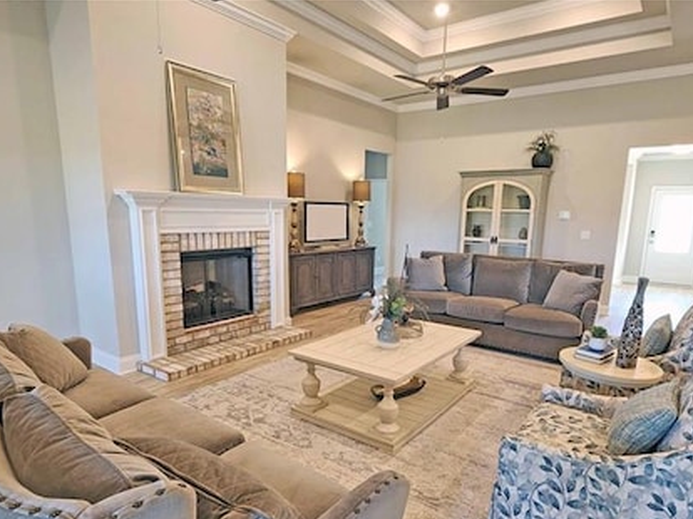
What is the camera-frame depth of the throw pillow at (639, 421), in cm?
167.6
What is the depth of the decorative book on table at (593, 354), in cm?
283.4
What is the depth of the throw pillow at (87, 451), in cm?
94.8
